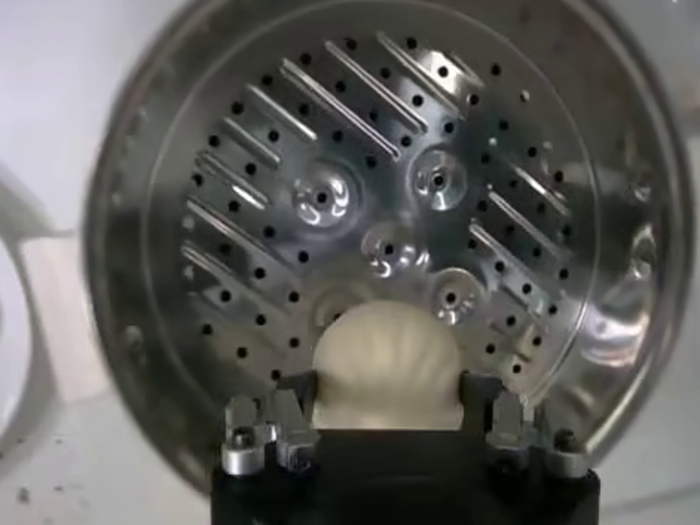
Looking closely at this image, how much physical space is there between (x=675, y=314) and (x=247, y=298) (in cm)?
23.6

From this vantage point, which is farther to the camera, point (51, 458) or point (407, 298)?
point (51, 458)

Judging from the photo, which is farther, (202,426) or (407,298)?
(407,298)

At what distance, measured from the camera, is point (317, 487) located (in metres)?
0.14

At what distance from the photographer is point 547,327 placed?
1.043 feet

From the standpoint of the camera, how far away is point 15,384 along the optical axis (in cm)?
39.8

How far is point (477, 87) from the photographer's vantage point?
294 mm

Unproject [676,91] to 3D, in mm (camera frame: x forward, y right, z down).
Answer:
(426, 294, -153)

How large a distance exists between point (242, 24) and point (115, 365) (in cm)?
17.7

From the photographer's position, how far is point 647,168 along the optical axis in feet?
0.86

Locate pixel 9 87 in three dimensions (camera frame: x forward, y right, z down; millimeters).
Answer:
(389, -267, -137)

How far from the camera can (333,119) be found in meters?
0.28

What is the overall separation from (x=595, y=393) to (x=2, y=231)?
0.45 meters

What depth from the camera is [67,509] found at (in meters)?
0.44

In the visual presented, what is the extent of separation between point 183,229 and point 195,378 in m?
0.09

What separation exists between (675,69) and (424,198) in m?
0.35

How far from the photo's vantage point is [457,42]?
0.940 ft

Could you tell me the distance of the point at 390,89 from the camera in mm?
287

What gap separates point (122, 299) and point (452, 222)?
18.9 centimetres

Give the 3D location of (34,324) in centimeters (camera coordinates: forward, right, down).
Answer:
(40.5, -25.9, 5.2)

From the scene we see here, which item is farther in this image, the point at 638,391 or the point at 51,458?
the point at 51,458

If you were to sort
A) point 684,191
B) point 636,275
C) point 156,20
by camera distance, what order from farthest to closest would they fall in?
point 156,20 → point 636,275 → point 684,191

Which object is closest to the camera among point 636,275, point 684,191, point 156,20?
point 684,191
